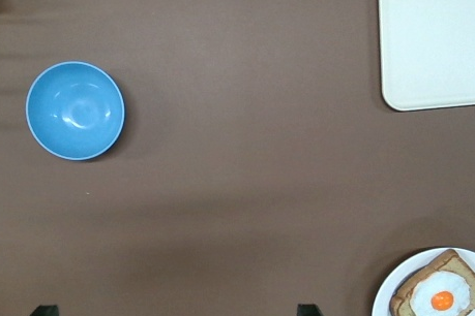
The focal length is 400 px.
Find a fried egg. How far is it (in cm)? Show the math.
Pixel: (442, 295)
Edge pixels: (415, 313), (465, 281)
Size in pixels = sqrt((465 - 415)**2 + (313 - 281)**2) = 59 px
Physical size ~ 8.8 cm
Depth = focal length * physical size / size in pixels = 400 * 8.8 / 59 = 59.7 cm
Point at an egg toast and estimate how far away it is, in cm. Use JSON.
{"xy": [448, 262], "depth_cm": 59.5}
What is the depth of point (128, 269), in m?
0.630
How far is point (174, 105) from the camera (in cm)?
60.2
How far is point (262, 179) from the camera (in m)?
0.619
